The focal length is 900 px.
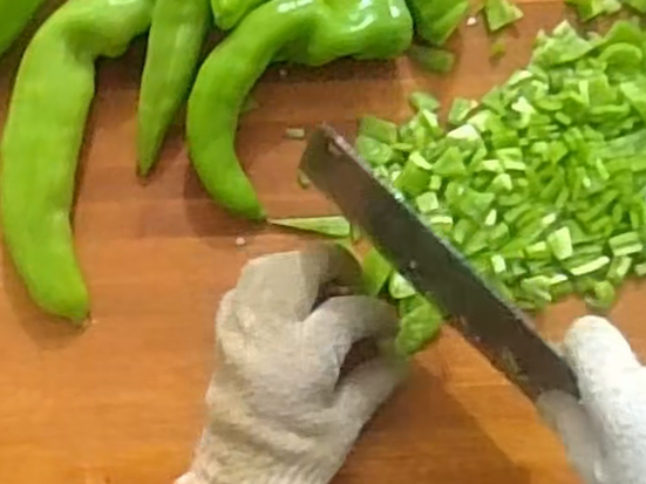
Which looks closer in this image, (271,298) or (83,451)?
(271,298)

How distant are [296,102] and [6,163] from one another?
0.162 m

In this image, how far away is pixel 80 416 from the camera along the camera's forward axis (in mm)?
491

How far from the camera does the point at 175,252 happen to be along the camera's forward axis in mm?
502

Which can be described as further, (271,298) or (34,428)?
(34,428)

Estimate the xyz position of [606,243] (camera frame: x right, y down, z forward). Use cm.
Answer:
(15.5, 0.0, 49.9)

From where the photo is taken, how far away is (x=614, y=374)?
1.230ft

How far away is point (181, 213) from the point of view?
1.649ft

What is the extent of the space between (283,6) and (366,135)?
8.6 centimetres

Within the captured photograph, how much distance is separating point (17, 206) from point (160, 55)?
0.360ft

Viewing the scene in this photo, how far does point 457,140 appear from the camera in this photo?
495 millimetres

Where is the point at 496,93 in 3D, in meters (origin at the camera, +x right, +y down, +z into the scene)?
(0.098, -0.085, 0.508)

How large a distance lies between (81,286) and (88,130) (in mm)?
88

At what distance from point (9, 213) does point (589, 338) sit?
0.963 feet

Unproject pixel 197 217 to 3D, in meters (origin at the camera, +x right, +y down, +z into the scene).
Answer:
(-0.071, -0.014, 0.502)

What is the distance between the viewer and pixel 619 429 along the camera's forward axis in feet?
1.202

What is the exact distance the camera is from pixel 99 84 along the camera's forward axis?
0.497 metres

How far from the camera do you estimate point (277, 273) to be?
1.456ft

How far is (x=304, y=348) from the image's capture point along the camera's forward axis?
1.395 ft

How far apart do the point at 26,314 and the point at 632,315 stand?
0.336 m
